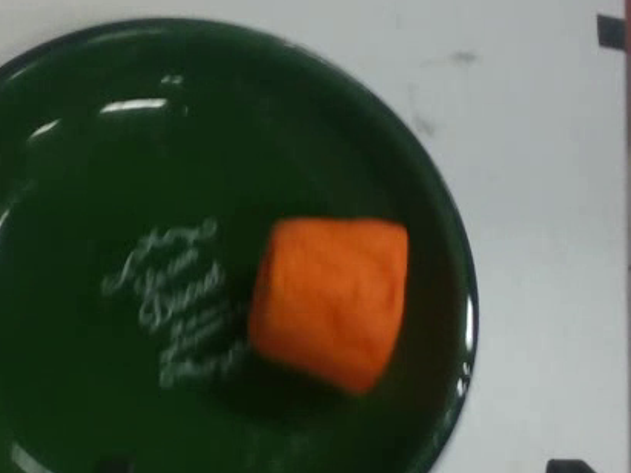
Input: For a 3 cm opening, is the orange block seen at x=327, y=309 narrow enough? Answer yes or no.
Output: No.
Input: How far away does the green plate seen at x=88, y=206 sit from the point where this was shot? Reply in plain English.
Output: 38.0 cm, roughly.
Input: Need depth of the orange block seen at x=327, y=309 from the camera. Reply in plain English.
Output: About 33.9 cm.
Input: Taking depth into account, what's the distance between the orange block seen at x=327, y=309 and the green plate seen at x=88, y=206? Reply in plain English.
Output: Best guess: 10.9 cm.
